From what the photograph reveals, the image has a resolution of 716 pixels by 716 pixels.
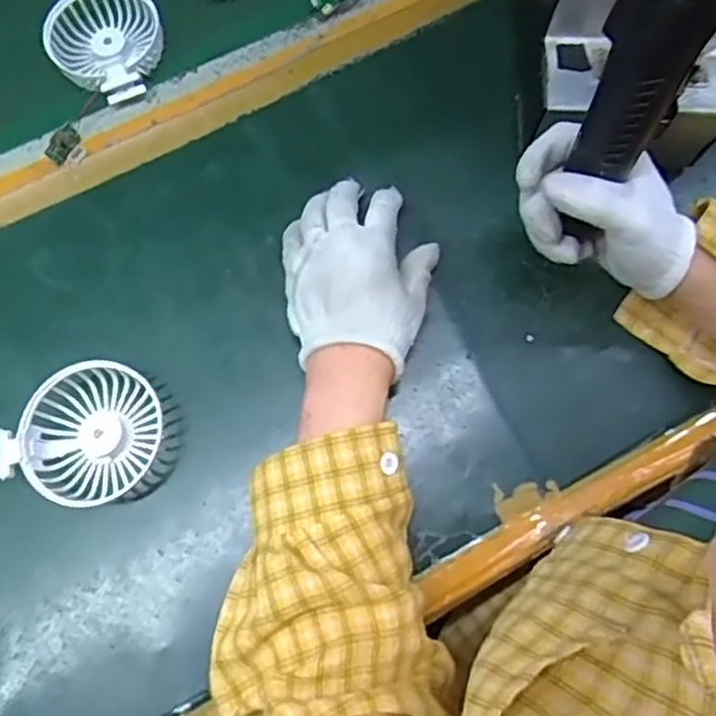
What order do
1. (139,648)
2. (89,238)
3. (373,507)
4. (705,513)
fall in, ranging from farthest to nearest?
1. (89,238)
2. (139,648)
3. (373,507)
4. (705,513)

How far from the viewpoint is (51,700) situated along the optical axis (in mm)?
427

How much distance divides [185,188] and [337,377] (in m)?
0.201

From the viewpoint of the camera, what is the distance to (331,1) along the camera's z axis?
0.515m

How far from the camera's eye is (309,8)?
529 millimetres

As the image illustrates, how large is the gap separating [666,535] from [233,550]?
0.254m

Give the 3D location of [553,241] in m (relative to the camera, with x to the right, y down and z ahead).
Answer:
(0.118, -0.071, 0.408)

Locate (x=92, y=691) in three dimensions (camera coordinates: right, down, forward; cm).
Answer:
(-15.9, 19.8, 42.7)

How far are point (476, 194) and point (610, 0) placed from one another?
0.154 metres

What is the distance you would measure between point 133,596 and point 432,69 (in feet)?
1.401

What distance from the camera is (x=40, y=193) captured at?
0.492 meters

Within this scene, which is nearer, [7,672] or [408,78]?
[7,672]

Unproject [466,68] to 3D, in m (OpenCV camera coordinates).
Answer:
(0.085, -0.226, 0.514)

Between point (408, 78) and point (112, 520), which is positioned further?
point (408, 78)

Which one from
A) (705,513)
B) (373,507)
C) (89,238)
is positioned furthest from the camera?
(89,238)

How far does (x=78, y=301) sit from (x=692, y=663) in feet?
1.396

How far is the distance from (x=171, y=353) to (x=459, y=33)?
333 millimetres

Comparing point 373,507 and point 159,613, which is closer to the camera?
point 373,507

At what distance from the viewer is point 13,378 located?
0.471 meters

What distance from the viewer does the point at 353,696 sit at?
352mm

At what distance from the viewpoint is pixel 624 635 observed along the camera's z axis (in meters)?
0.276

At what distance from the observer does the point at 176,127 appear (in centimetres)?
50.3

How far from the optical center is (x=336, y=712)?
13.63 inches
